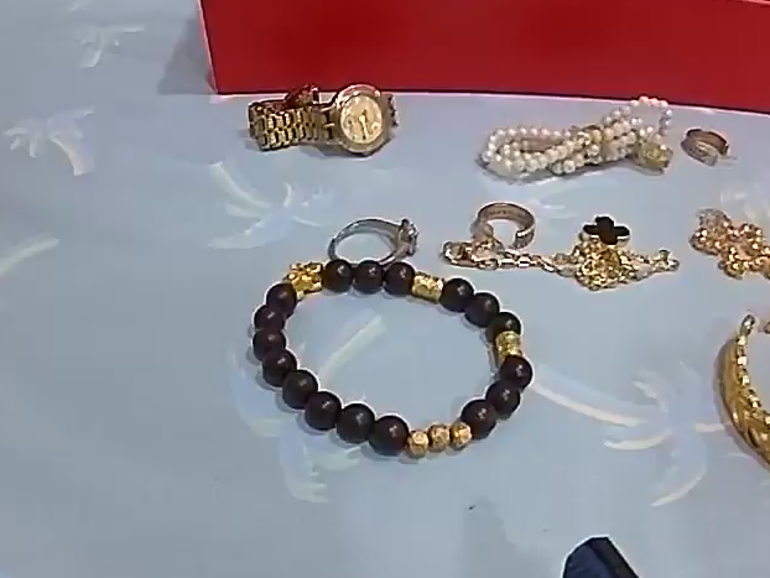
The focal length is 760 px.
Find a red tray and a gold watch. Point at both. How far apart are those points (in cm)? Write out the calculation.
Red tray: pixel (344, 9), depth ≈ 25.3 cm
Gold watch: pixel (358, 121), depth ≈ 24.0 cm
Offset across the image ≈ 4.7 cm
Depth offset = 25.3 − 24.0 = 1.3 cm
Straight-line distance = √(offset across the image² + depth offset²) = √(4.7² + 1.3²) = 4.9 cm
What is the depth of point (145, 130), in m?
0.270
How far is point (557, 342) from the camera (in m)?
0.178
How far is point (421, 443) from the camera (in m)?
0.155
